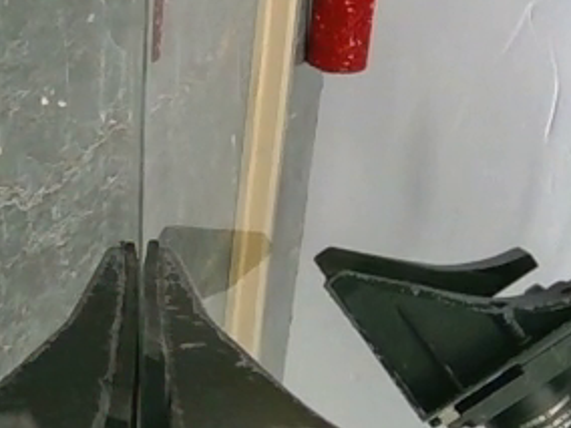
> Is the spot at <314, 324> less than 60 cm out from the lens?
no
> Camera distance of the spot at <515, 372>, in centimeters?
approximately 43.7 cm
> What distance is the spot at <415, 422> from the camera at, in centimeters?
approximately 72.6 cm
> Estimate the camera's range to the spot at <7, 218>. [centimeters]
approximately 21.8 cm
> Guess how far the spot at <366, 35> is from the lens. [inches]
approximately 22.0 in
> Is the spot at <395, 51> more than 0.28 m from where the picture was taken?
yes
